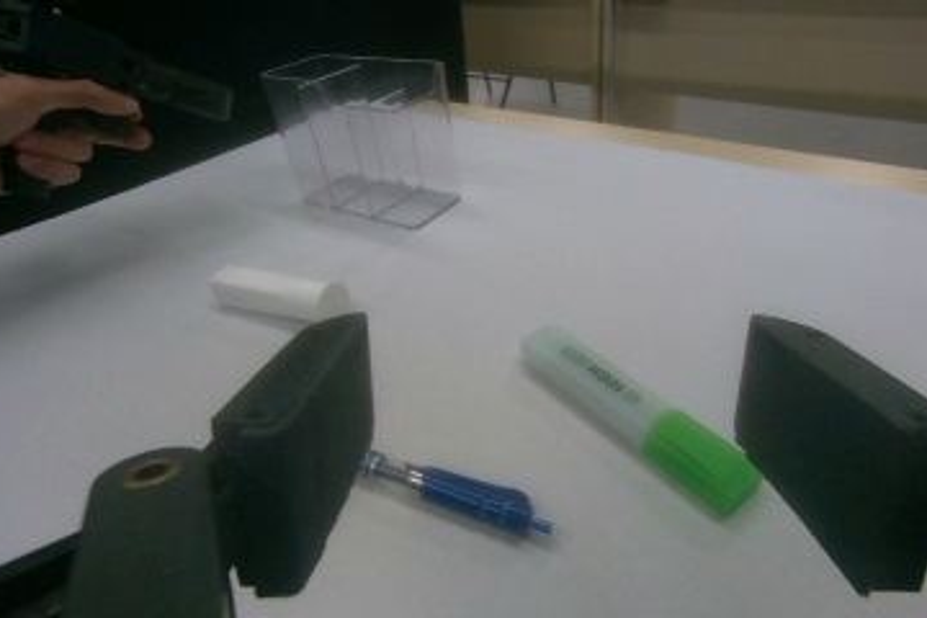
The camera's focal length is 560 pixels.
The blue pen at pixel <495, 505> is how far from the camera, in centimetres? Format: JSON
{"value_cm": 20.1}
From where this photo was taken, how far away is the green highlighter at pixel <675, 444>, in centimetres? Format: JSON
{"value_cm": 21.2}
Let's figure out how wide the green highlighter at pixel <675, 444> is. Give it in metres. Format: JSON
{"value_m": 0.022}
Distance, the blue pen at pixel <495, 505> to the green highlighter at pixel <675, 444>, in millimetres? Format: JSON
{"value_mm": 72}
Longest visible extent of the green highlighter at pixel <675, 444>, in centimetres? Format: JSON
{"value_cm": 11.5}
